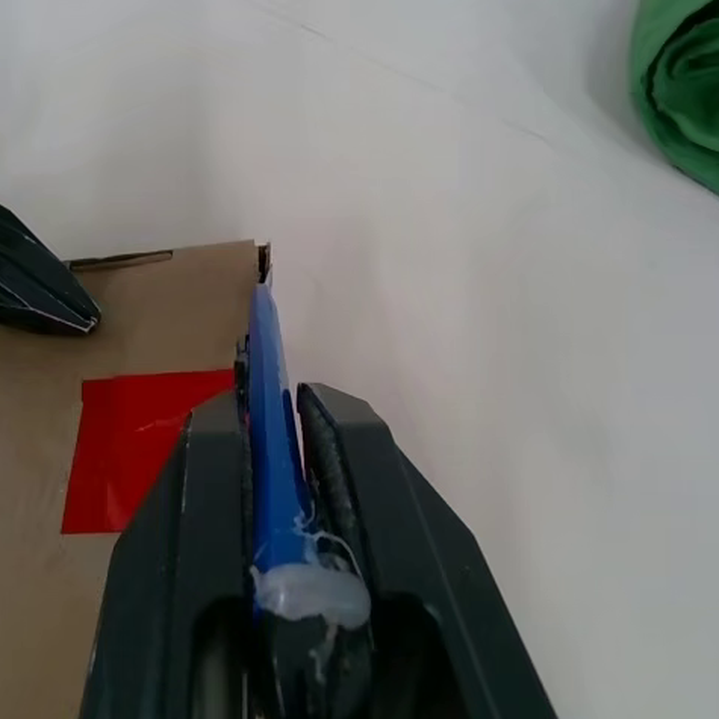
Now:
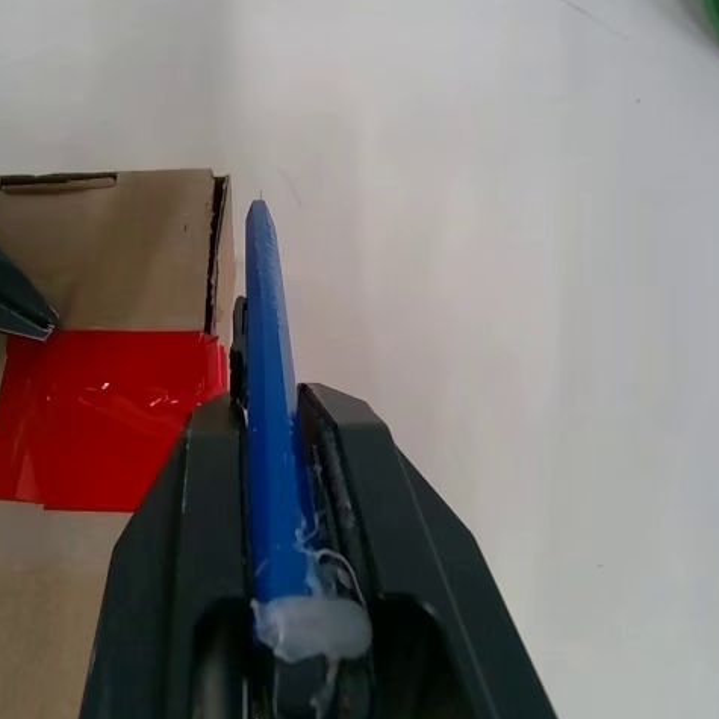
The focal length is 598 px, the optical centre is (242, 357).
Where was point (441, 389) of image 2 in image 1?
[464, 447]
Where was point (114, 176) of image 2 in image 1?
[170, 252]
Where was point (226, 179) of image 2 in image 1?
[267, 246]
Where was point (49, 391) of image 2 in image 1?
[109, 425]
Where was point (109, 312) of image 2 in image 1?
[165, 358]
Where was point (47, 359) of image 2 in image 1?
[108, 399]
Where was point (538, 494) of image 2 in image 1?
[569, 542]
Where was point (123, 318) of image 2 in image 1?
[177, 363]
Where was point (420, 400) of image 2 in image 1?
[445, 457]
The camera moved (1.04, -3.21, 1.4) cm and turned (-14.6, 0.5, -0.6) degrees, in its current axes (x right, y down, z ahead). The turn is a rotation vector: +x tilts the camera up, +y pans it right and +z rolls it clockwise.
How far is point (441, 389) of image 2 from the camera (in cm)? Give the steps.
Match in image 1: (464, 447)
Lens distortion: small
Without the rotation = (464, 447) rotated by (14.6, -0.5, 0.6) degrees = (457, 296)
Parallax in y = 296 − 389 = -93 px
Pixels from centre = 296 − 357 = -61 px
Depth = (focal length × move down − pixels from centre × move ahead) / parallax = (598 × (-3.21) − (-61) × 1.4) / (-93) = (-1919.58 − (-85.4)) / (-93) = -1834.18 / (-93) = 19.7 cm
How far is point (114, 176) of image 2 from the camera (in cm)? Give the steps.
Match in image 1: (170, 252)
Lens distortion: small
Without the rotation = (170, 252) rotated by (14.6, -0.5, 0.6) degrees = (161, 83)
Parallax in y = 83 − 176 = -93 px
Pixels from centre = 83 − 357 = -274 px
Depth = (focal length × move down − pixels from centre × move ahead) / parallax = (598 × (-3.21) − (-274) × 1.4) / (-93) = (-1919.58 − (-383.6)) / (-93) = -1535.98 / (-93) = 16.5 cm
